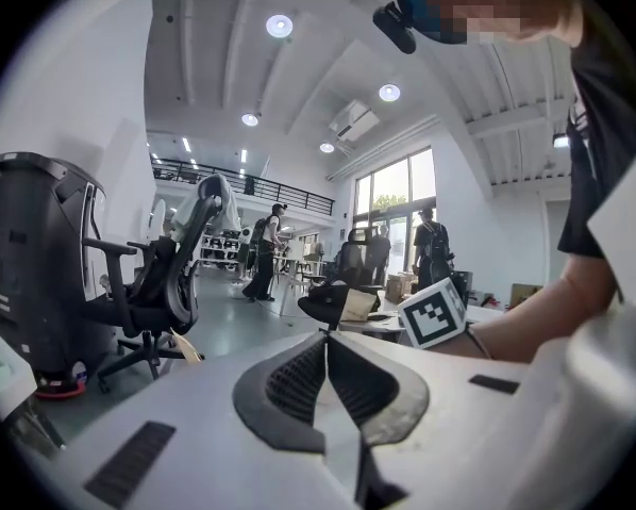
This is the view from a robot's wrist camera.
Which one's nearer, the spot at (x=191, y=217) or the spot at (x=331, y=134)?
the spot at (x=191, y=217)
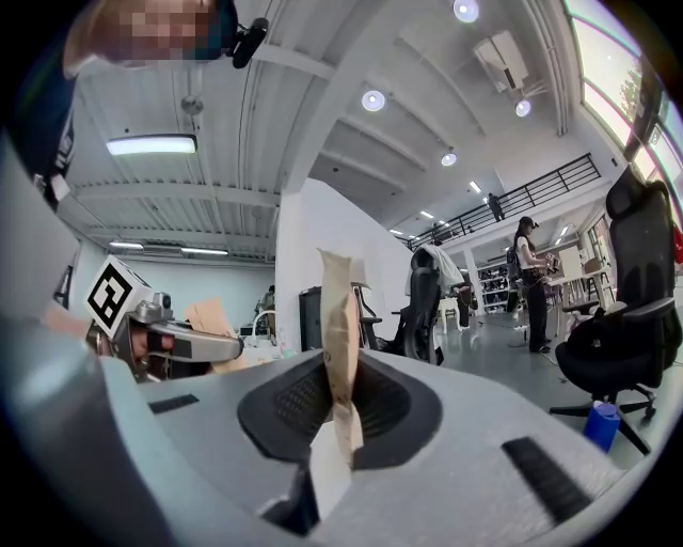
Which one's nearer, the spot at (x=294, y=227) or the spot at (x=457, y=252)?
the spot at (x=294, y=227)
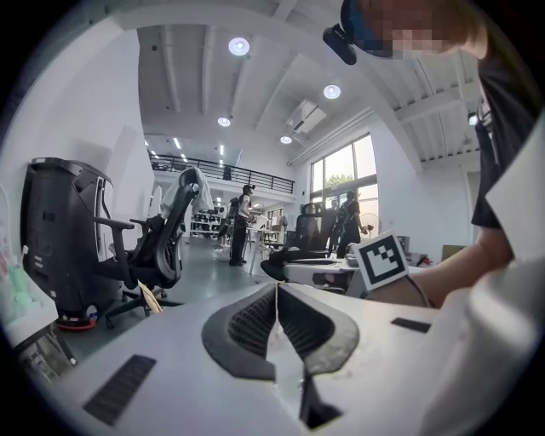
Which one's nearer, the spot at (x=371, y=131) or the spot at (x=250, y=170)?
the spot at (x=371, y=131)
